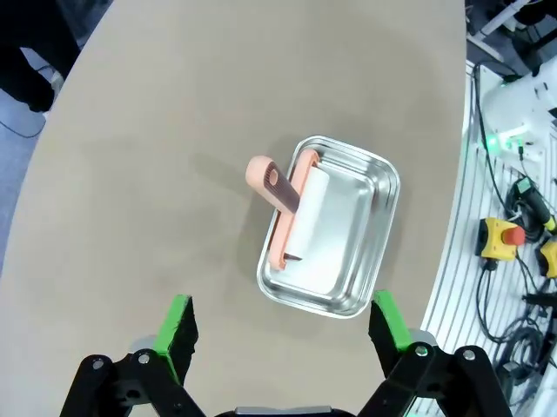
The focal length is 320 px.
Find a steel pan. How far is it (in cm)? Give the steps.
Pixel: (334, 253)
Edges: (274, 211), (386, 244)
Apparent size = √((386 - 274)² + (244 - 211)²) = 117 px
Real size ≈ 12.9 cm
Depth = focal length × real size / apparent size = 320 × 12.9 / 117 = 35.3 cm
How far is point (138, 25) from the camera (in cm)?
38.0
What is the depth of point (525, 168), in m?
0.594
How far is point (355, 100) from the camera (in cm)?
40.6
